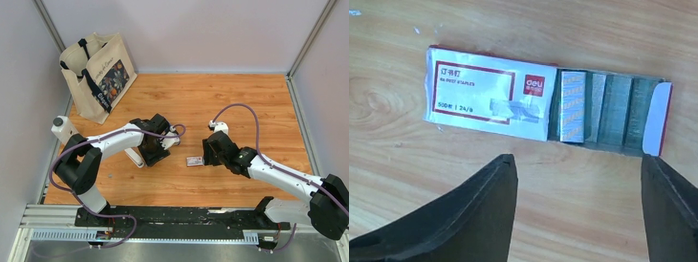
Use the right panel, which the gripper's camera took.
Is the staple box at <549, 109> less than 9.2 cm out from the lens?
No.
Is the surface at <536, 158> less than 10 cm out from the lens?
No.
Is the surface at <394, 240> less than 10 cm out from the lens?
Yes.
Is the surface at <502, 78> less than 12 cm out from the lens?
No.
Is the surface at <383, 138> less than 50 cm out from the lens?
Yes.
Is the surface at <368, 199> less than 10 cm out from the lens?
No.
